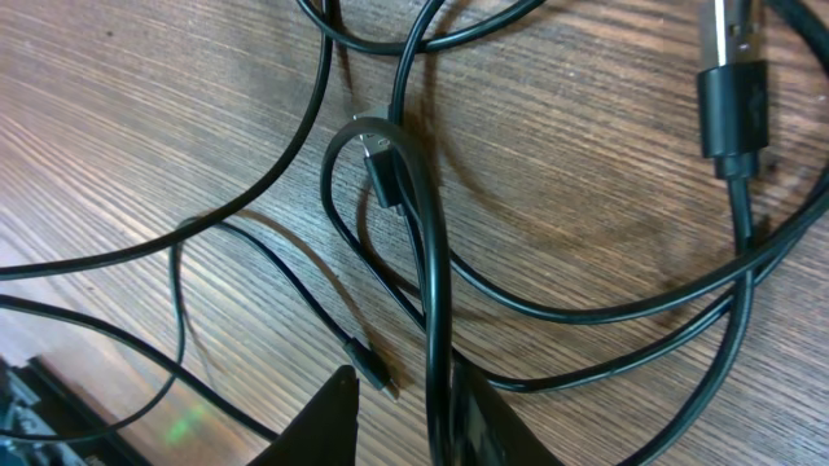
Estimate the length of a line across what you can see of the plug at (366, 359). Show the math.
Real size ≈ 2.9 cm
Edge pixels: (348, 340), (398, 395)
Size in the image = √((398 - 348)² + (395 - 340)²) = 74 px
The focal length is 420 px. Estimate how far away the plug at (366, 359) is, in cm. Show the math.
Distance = focal length · real size / size in the image = 420 · 2.9 / 74 = 16.5 cm
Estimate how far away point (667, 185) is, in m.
0.098
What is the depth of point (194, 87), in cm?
16.4
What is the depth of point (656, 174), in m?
0.099
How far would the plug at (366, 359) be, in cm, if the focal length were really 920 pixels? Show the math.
Distance = focal length · real size / size in the image = 920 · 2.9 / 74 = 36.1 cm
